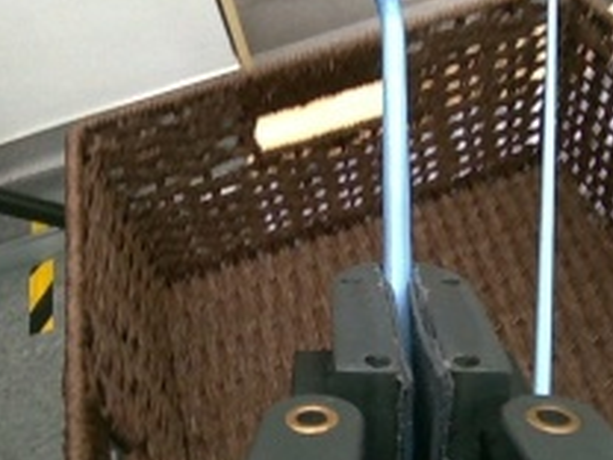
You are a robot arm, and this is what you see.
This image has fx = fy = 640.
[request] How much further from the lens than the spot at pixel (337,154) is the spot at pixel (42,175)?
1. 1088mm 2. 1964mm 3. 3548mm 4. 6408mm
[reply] 1.
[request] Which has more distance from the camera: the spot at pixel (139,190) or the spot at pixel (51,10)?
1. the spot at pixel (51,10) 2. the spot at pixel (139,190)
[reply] 1.
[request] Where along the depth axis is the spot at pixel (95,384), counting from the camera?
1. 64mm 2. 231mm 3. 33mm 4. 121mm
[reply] 2.
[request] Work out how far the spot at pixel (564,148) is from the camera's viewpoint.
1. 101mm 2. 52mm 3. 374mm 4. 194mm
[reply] 3.
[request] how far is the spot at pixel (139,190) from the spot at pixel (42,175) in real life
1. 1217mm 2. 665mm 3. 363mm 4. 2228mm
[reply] 1.
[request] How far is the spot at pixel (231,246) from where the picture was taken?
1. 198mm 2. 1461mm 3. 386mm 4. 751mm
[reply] 3.
